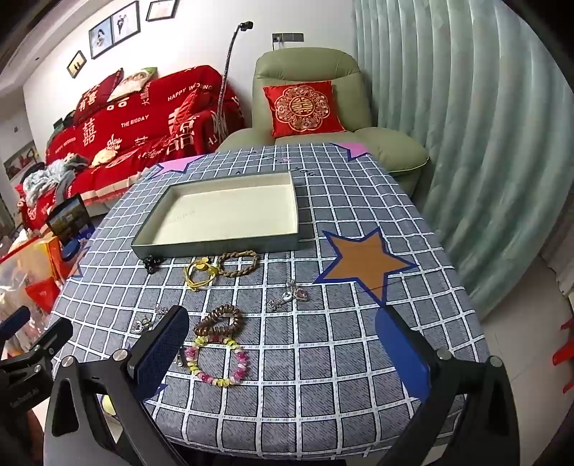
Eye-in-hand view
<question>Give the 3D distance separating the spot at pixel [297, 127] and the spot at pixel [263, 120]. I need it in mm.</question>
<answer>258 mm</answer>
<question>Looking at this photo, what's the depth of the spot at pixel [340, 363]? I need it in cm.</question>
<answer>It's roughly 21.0 cm from the lens.</answer>
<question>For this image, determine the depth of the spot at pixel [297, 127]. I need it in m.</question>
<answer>It's 1.082 m away.</answer>
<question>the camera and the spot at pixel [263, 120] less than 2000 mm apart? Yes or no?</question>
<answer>yes</answer>
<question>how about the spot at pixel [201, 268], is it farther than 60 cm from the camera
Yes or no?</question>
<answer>no</answer>
